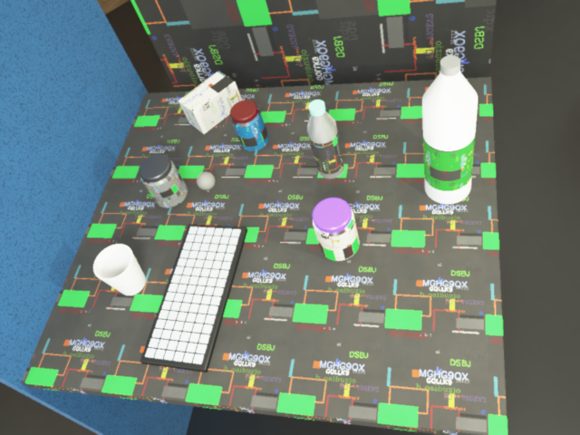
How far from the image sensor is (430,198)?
1101 millimetres

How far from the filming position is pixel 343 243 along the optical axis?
3.324ft

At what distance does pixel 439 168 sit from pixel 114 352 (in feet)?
2.26

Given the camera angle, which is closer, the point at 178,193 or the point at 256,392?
the point at 256,392

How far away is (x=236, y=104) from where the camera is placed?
4.012ft

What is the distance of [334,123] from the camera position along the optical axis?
3.570ft

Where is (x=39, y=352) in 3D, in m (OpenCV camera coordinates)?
(-0.486, 0.261, 1.091)

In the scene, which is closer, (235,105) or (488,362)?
(488,362)

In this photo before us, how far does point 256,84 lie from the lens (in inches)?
63.64

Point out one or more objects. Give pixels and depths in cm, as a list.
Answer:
- bottle (324,141): 109.2 cm
- ball (206,180): 120.9 cm
- jar (162,180): 116.2 cm

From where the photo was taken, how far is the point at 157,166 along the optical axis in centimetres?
116.6

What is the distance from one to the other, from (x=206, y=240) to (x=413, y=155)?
46.4cm

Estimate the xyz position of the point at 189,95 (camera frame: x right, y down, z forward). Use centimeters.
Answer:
(-23.6, -28.7, 132.3)

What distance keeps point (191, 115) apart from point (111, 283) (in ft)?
1.49

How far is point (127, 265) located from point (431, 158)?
62.8 centimetres

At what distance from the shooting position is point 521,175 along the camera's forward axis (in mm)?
2037

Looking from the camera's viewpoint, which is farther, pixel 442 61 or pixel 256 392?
pixel 256 392

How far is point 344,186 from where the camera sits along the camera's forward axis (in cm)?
116.5
